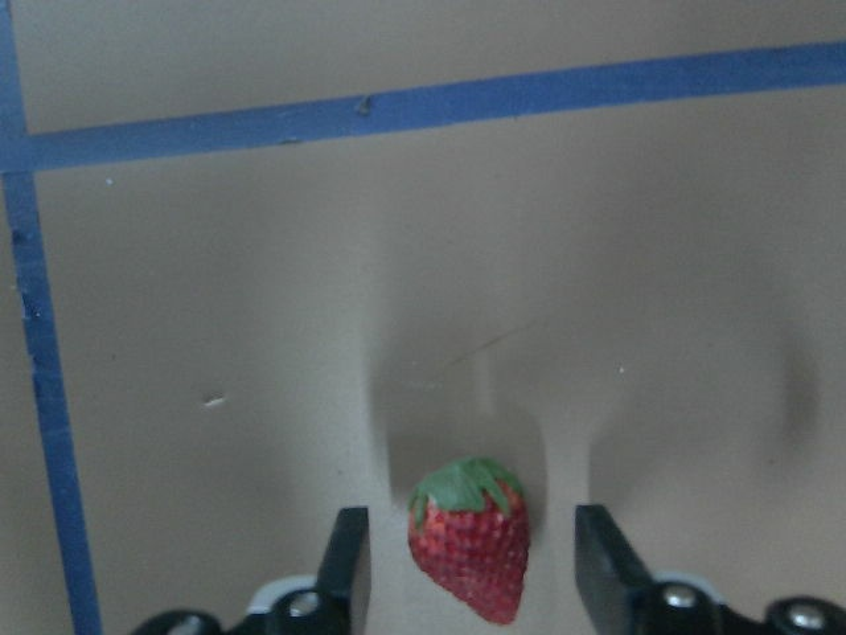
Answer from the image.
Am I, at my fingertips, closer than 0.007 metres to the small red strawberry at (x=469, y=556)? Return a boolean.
false
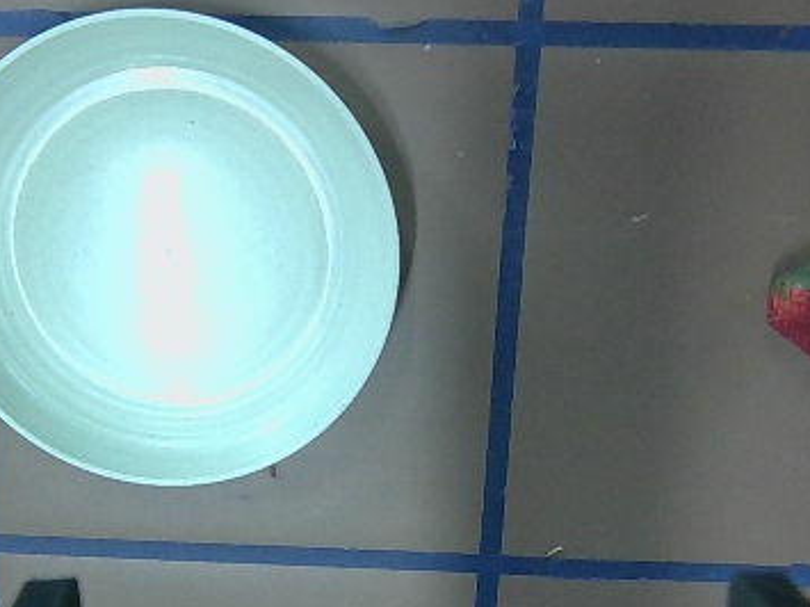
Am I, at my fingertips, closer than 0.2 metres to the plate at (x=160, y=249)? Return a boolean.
false
